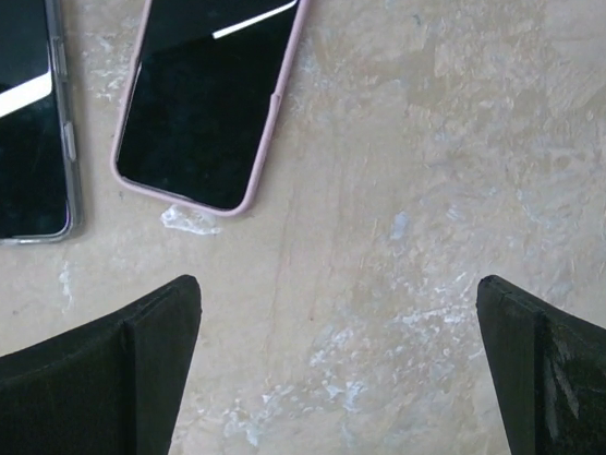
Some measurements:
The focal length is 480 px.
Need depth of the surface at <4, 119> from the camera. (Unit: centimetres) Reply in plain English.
Close to 25.5 cm.
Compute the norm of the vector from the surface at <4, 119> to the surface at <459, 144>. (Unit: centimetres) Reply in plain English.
Just about 23.5 cm.
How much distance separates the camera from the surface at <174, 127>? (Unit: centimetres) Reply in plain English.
24.6 cm, roughly.
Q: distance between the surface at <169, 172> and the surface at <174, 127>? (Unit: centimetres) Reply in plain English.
Approximately 2.3 cm.
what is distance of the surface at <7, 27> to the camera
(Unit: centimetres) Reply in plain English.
Estimated at 24.8 cm.
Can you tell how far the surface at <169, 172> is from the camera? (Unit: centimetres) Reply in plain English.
25.0 cm.
